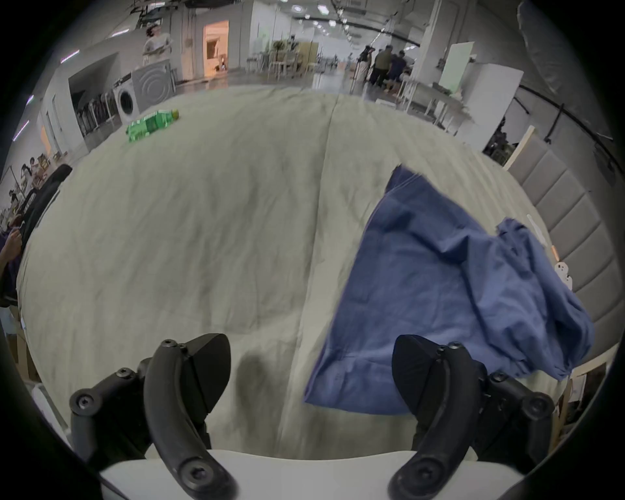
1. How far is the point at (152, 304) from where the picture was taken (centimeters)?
Measured from the camera, the point at (152, 304) is 10.2cm away.
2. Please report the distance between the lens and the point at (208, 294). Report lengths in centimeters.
The camera sees the point at (208, 294) at a depth of 11.6cm.
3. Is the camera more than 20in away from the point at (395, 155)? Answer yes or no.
no
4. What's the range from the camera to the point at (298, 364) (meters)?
Measured from the camera, the point at (298, 364) is 0.103m away.
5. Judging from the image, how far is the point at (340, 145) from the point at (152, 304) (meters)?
Between the point at (340, 145) and the point at (152, 304), the distance is 0.306m.
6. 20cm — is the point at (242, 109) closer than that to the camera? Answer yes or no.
no
